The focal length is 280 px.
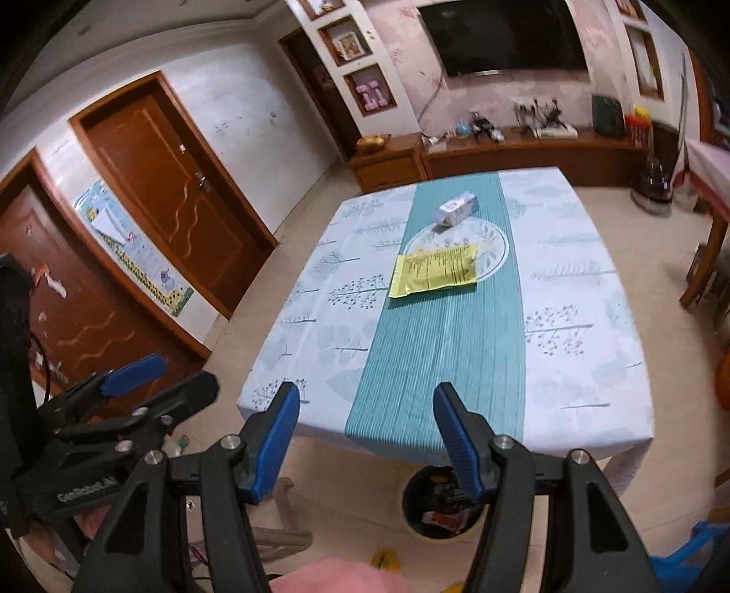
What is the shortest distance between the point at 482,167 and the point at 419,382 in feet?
5.64

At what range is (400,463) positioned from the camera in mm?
881

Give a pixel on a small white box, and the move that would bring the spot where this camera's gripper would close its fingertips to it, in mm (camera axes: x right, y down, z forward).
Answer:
(457, 208), offset (182, -247, 379)

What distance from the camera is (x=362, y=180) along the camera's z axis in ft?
5.84

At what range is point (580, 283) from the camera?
330mm

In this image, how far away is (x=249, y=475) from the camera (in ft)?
0.21

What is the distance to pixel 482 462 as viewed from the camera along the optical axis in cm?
6.7

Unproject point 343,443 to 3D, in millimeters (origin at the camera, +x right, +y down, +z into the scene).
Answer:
(-33, 187, 375)

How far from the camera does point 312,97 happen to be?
8.889 ft

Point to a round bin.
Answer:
(438, 507)

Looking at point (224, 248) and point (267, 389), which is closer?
point (267, 389)

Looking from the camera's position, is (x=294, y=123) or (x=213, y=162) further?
(x=294, y=123)

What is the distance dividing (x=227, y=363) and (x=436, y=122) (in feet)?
7.47

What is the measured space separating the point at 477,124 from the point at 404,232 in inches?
60.79

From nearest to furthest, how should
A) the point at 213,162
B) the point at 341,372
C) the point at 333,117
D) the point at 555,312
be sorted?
the point at 555,312
the point at 341,372
the point at 213,162
the point at 333,117

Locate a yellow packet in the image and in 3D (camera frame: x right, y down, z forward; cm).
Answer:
(434, 272), at (10.9, -6.8, 43.7)

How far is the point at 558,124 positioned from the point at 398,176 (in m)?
1.21

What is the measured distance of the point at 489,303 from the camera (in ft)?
1.26

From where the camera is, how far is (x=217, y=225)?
2055 millimetres

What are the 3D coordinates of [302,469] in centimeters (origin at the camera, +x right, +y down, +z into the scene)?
(-26.0, 63.9, 100.1)
